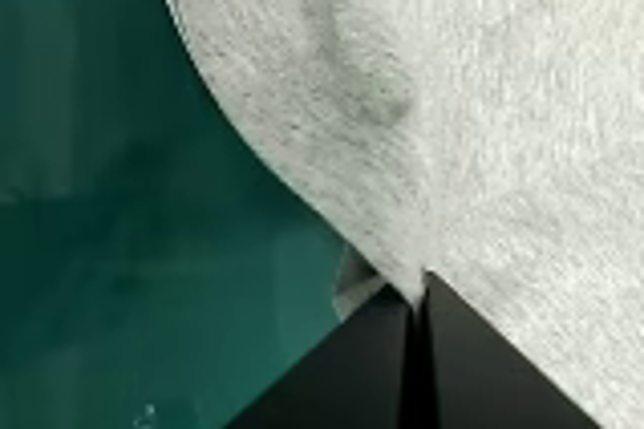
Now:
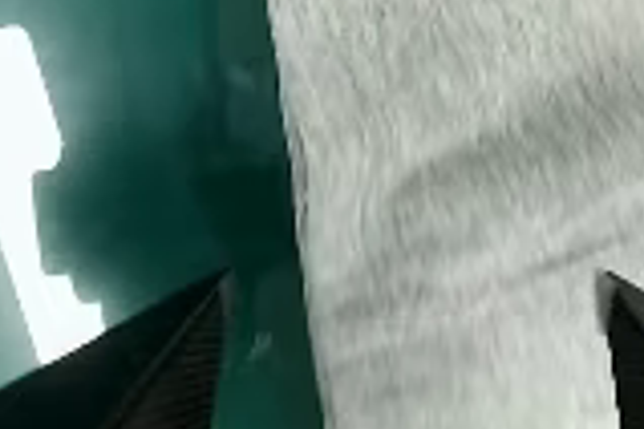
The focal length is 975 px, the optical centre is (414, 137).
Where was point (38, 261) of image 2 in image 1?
out of view
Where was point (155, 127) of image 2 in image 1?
out of view
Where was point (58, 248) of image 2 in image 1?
out of view
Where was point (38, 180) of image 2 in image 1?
out of view
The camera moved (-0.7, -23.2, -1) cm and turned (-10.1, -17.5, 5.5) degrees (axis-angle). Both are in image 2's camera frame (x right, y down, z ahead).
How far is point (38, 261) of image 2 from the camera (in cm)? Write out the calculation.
Same point in image 1: out of view, so can't triangulate
Estimated depth ≈ 20.2 cm
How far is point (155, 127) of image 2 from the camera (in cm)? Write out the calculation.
Same point in image 1: out of view, so can't triangulate
Estimated depth ≈ 20.2 cm
